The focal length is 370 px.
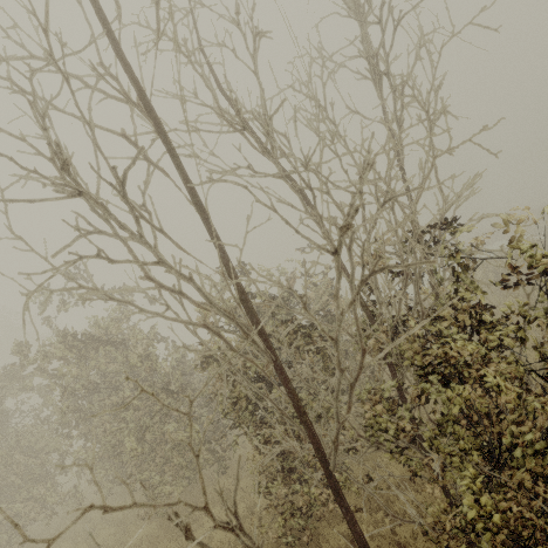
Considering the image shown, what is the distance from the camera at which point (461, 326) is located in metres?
2.95

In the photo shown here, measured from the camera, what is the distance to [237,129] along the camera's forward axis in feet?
15.0

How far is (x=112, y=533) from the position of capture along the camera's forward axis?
9808mm

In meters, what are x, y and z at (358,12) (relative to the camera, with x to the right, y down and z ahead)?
(1.36, -4.14, 6.39)

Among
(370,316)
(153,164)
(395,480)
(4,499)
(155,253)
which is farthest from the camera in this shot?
(4,499)

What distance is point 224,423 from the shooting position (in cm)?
1071

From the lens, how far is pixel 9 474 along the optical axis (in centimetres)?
1147

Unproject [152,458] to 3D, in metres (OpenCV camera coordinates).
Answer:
(-3.18, 4.86, 9.46)

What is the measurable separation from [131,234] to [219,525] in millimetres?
2287

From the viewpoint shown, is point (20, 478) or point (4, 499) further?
point (4, 499)

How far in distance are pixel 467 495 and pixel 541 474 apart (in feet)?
2.37

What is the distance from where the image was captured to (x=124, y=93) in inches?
162

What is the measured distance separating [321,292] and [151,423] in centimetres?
523

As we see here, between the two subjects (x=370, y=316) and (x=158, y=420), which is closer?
(x=370, y=316)

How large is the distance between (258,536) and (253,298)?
192 inches

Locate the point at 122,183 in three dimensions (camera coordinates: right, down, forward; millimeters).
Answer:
(-1250, -730, 3198)

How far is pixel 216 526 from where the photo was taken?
2307mm

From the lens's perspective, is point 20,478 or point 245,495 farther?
point 20,478

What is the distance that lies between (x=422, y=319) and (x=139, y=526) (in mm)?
9755

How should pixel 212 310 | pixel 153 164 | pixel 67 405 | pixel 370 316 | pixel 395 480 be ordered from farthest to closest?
pixel 67 405 > pixel 395 480 > pixel 370 316 > pixel 153 164 > pixel 212 310

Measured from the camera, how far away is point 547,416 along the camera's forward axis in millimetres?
2888
